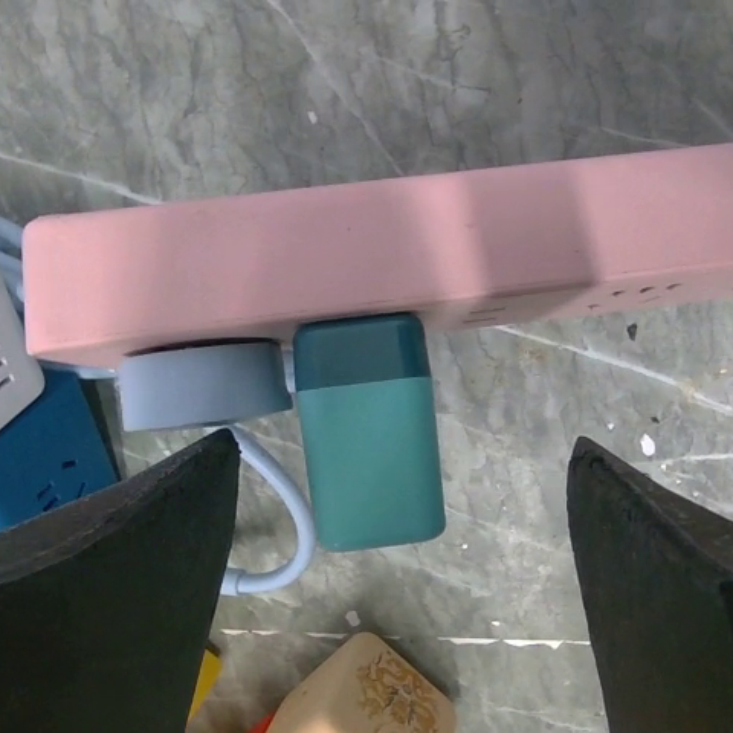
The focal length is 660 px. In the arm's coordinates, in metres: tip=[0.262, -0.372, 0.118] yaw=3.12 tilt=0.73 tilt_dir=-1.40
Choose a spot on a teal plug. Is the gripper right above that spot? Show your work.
Teal plug: pixel (367, 411)
Going straight down, the gripper lands at: (403, 447)
Error right in the image ≈ -0.002 m
Error up in the image ≈ 0.014 m
Image right, in the arm's axes = (cos(yaw), sin(yaw)) = (cos(3.12), sin(3.12)) = (-1.000, 0.022)
Image up, in the arm's axes = (-sin(yaw), cos(yaw)) = (-0.022, -1.000)
Move = error right * image right + error up * image up = -0.002 * (-1.000, 0.022) + 0.014 * (-0.022, -1.000) = (0.002, -0.014) m
Goal = tip + move = (0.262, -0.372) + (0.002, -0.014) = (0.264, -0.386) m
Length of the move = sqrt(0.002^2 + (-0.014)^2) = 0.014 m
Lined up (within 0.02 m)? 0.014 < 0.02, so yes
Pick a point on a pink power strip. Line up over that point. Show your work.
Pink power strip: pixel (619, 232)
Going straight down, the gripper lands at: (403, 447)
Error right in the image ≈ 0.044 m
Error up in the image ≈ 0.048 m
Image right, in the arm's axes = (cos(yaw), sin(yaw)) = (cos(3.12), sin(3.12)) = (-1.000, 0.022)
Image up, in the arm's axes = (-sin(yaw), cos(yaw)) = (-0.022, -1.000)
Move = error right * image right + error up * image up = 0.044 * (-1.000, 0.022) + 0.048 * (-0.022, -1.000) = (-0.045, -0.047) m
Goal = tip + move = (0.262, -0.372) + (-0.045, -0.047) = (0.217, -0.419) m
Length of the move = sqrt((-0.045)^2 + (-0.047)^2) = 0.065 m
Lined up before the move (within 0.02 m)? 0.065 >= 0.02, so no
